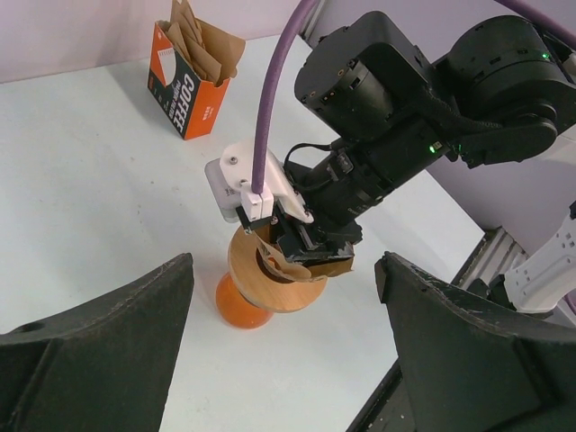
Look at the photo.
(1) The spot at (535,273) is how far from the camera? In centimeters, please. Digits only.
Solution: 48.5
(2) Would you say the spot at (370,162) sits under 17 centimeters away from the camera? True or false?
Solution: False
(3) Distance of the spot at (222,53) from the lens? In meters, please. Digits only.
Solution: 0.519
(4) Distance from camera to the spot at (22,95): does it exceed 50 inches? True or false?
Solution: False
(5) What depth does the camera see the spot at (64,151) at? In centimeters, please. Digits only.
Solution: 50.7
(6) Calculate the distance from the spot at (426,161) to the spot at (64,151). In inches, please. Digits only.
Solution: 19.7
